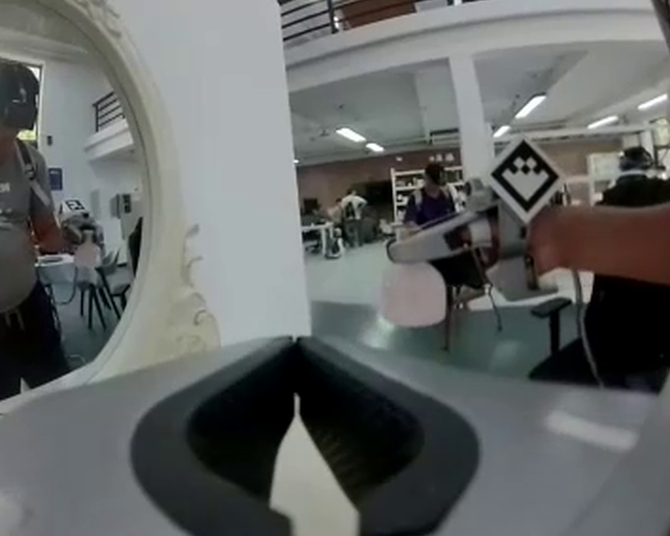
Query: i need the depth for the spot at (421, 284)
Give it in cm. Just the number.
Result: 31.1
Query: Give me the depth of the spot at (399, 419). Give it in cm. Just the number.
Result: 7.2
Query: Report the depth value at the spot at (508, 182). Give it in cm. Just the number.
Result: 24.3
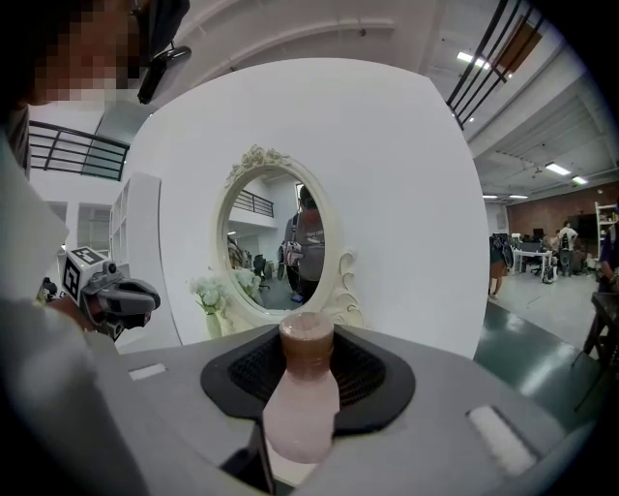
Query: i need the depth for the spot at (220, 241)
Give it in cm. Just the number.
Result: 56.4
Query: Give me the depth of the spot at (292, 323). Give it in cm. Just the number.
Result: 9.5
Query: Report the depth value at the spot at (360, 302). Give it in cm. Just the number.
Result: 46.6
